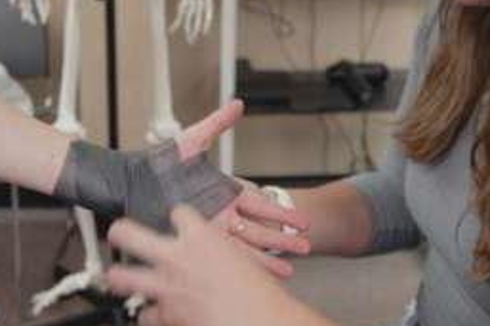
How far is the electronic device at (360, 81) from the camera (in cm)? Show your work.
Opposite edges: (324, 76), (389, 76)
Actual size ≈ 21.5 cm
Size in pixels = 389 - 324 = 65 px
Focal length ≈ 840 px
Distance from the camera = focal length × actual size / size in pixels = 840 × 21.5 / 65 = 277.8 cm
